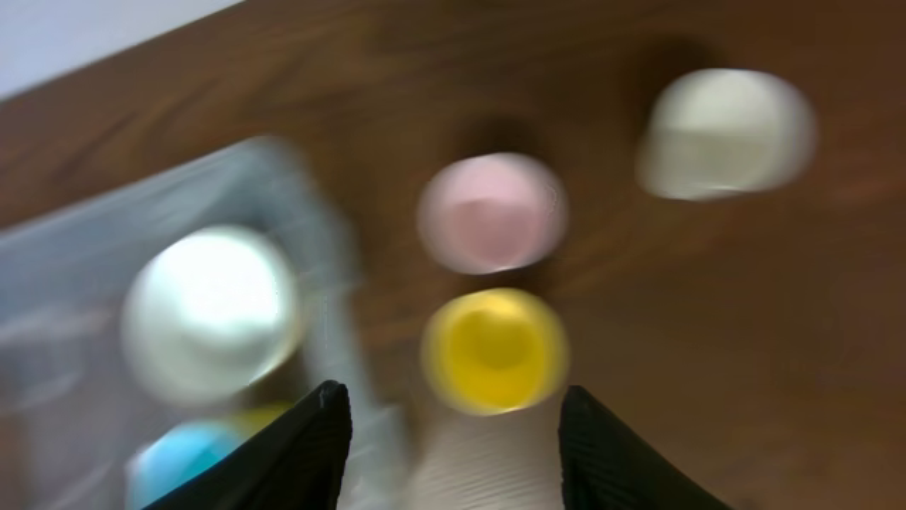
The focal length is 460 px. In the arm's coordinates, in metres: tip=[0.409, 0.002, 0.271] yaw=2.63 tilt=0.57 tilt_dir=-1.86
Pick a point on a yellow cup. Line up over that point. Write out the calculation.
Yellow cup: at (494, 349)
Spot straight below the gripper: (495, 346)
Gap right in the image ≈ -0.001 m
Gap up in the image ≈ -0.003 m
Image right, in the arm's axes = (cos(yaw), sin(yaw)) = (cos(2.63), sin(2.63)) = (-0.872, 0.490)
Image up, in the arm's axes = (-sin(yaw), cos(yaw)) = (-0.490, -0.872)
Move = gap right · image right + gap up · image up = -0.001 · (-0.872, 0.490) + (-0.003) · (-0.490, -0.872) = (0.002, 0.002) m
New position = tip + move = (0.409, 0.002) + (0.002, 0.002) = (0.411, 0.004) m
Distance to move = √(0.002² + 0.002²) = 0.003 m
Already lined up (within 0.02 m)? 0.003 < 0.02, so yes
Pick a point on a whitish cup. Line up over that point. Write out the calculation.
Whitish cup: at (725, 133)
Spot straight below the gripper: (495, 346)
Gap right in the image ≈ 0.159 m
Gap up in the image ≈ 0.146 m
Image right, in the arm's axes = (cos(yaw), sin(yaw)) = (cos(2.63), sin(2.63)) = (-0.872, 0.490)
Image up, in the arm's axes = (-sin(yaw), cos(yaw)) = (-0.490, -0.872)
Move = gap right · image right + gap up · image up = 0.159 · (-0.872, 0.490) + 0.146 · (-0.490, -0.872) = (-0.210, -0.049) m
New position = tip + move = (0.409, 0.002) + (-0.210, -0.049) = (0.199, -0.047) m
Distance to move = √((-0.210)² + (-0.049)²) = 0.216 m
Already lined up (within 0.02 m)? 0.216 ≥ 0.02, so no
